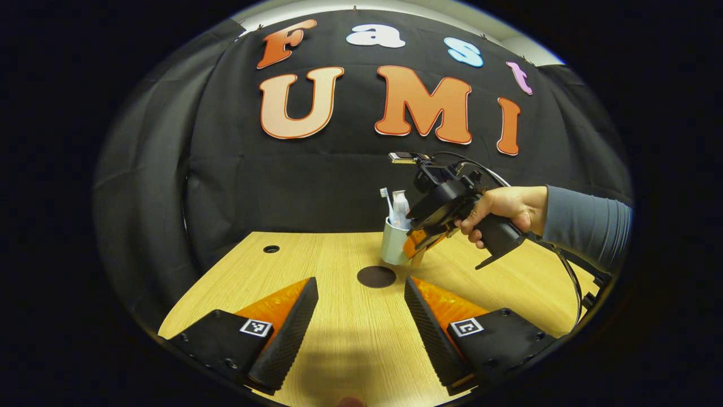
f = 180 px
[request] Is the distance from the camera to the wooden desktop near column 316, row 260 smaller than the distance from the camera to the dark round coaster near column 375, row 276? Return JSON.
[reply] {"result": false}
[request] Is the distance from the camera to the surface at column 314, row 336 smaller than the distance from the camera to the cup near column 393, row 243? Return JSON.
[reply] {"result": true}
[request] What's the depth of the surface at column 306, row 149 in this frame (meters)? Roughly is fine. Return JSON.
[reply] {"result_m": 0.55}
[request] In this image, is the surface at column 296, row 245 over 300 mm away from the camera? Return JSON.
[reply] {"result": true}
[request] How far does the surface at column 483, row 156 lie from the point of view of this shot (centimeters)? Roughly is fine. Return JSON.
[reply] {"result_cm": 59}
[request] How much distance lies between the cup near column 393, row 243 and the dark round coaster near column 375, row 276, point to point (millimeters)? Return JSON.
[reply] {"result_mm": 116}
